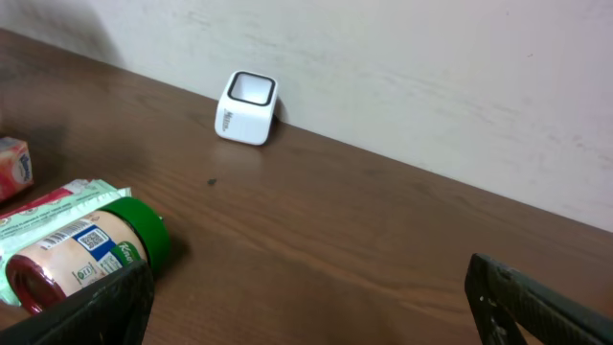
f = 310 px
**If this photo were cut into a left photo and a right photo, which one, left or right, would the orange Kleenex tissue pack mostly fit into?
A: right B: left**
B

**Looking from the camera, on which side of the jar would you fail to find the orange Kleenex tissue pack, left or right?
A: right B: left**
A

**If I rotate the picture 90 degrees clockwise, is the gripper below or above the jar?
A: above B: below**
B

